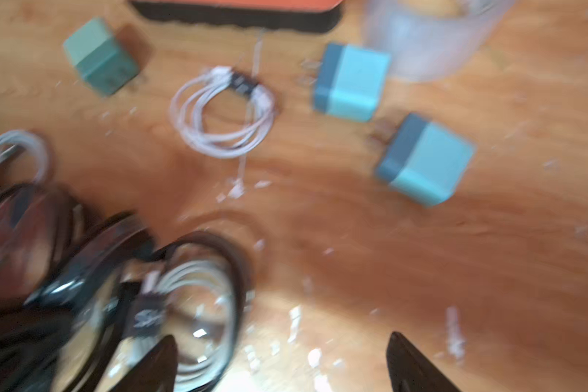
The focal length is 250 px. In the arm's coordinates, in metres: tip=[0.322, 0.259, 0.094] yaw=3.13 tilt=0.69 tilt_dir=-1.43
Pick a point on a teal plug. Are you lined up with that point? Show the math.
Teal plug: pixel (104, 64)
Spot straight below the gripper: (300, 310)
Error right in the image ≈ -0.160 m
Error up in the image ≈ 0.180 m
Image right, in the arm's axes = (cos(yaw), sin(yaw)) = (cos(3.13), sin(3.13)) = (-1.000, 0.012)
Image up, in the arm's axes = (-sin(yaw), cos(yaw)) = (-0.012, -1.000)
Move = error right * image right + error up * image up = -0.160 * (-1.000, 0.012) + 0.180 * (-0.012, -1.000) = (0.158, -0.182) m
New position = tip + move = (0.322, 0.259) + (0.158, -0.182) = (0.480, 0.077) m
Length of the move = sqrt(0.158^2 + (-0.182)^2) = 0.241 m
Lined up (within 0.02 m)? 0.241 >= 0.02, so no
